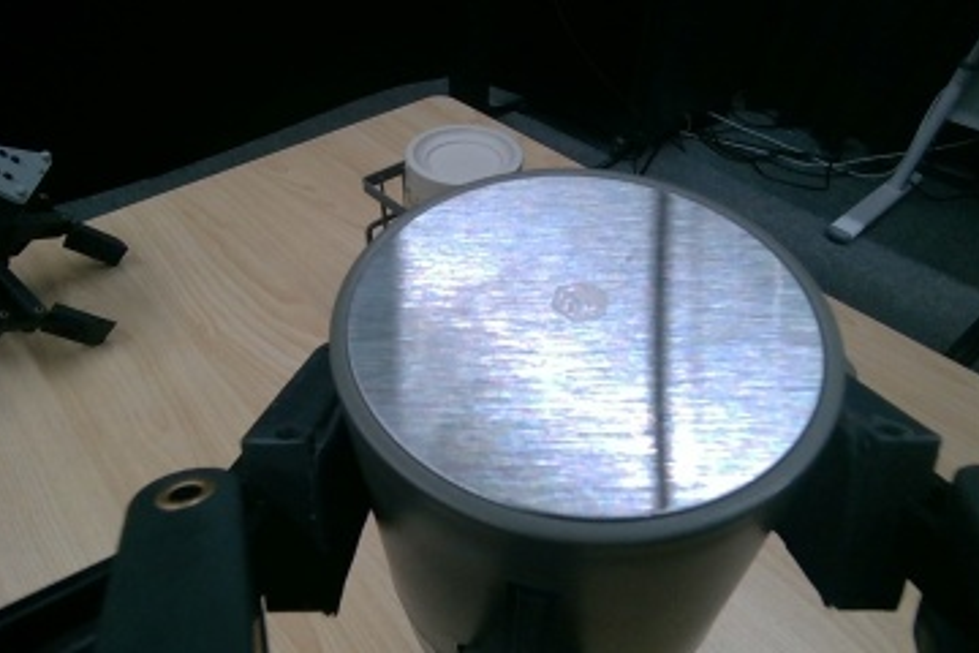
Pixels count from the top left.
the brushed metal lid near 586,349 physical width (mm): 59
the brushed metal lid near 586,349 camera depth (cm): 6.8
